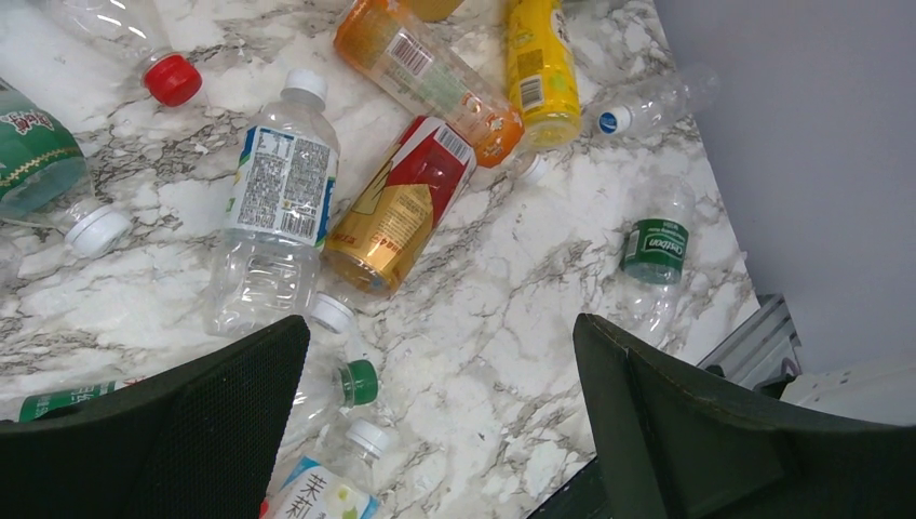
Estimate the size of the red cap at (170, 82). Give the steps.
Real size ~ 3.0 cm
Edge pixels: (156, 97), (190, 64)
Size in the image = sqrt((190 - 156)**2 + (97 - 64)**2) = 47 px
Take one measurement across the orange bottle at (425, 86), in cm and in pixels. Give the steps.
Real size ~ 6.0 cm
Edge pixels: (408, 109), (452, 52)
Size in the image = sqrt((452 - 408)**2 + (109 - 52)**2) = 72 px
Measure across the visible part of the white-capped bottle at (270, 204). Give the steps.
Real size ~ 6.1 cm
Edge pixels: (229, 196), (327, 215)
Size in the image = sqrt((327 - 229)**2 + (215 - 196)**2) = 100 px
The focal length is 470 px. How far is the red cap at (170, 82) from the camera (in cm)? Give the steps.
Distance = focal length * real size / size in the image = 470 * 3.0 / 47 = 30.0 cm
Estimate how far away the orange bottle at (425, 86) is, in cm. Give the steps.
Distance = focal length * real size / size in the image = 470 * 6.0 / 72 = 39.2 cm
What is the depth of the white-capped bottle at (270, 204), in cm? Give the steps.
Distance = focal length * real size / size in the image = 470 * 6.1 / 100 = 28.7 cm
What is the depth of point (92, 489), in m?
0.062
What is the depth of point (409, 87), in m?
0.387
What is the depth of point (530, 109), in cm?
44.3
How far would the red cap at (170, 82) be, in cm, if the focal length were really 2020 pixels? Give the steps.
Distance = focal length * real size / size in the image = 2020 * 3.0 / 47 = 128.9 cm
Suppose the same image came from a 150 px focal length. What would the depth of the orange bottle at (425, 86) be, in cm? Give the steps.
Distance = focal length * real size / size in the image = 150 * 6.0 / 72 = 12.5 cm
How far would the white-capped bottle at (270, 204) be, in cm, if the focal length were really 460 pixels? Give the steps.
Distance = focal length * real size / size in the image = 460 * 6.1 / 100 = 28.1 cm
